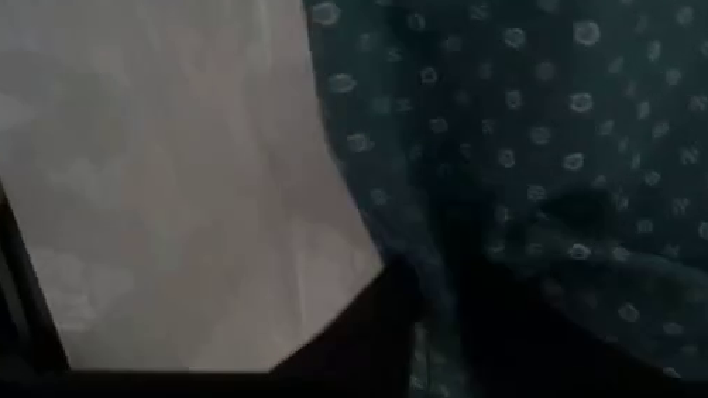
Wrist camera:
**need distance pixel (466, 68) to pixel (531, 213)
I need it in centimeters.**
3.3 cm

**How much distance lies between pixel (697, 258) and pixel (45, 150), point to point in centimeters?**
15.4 cm

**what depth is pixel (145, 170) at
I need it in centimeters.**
11.5 cm

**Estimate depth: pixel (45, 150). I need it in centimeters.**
12.1 cm

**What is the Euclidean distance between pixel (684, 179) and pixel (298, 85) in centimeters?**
8.1 cm

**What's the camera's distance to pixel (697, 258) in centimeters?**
9.0 cm

